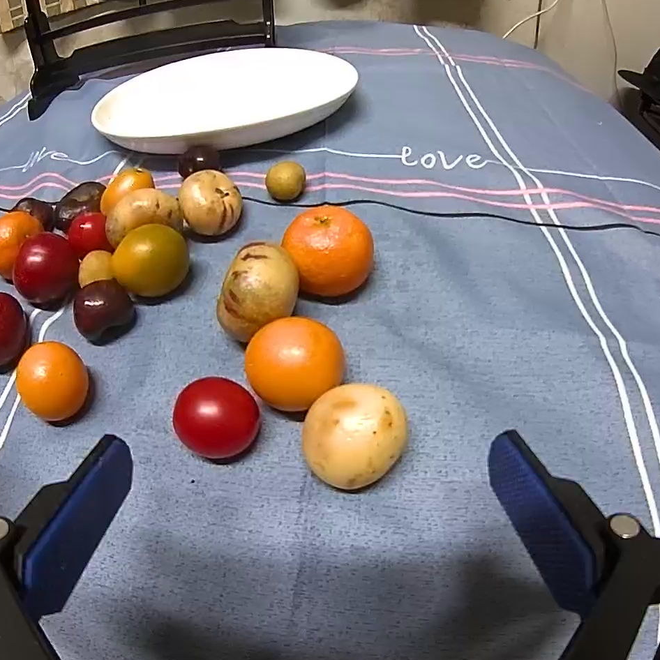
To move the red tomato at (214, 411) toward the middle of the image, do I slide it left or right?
Right
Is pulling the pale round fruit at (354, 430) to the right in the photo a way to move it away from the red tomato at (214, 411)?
Yes
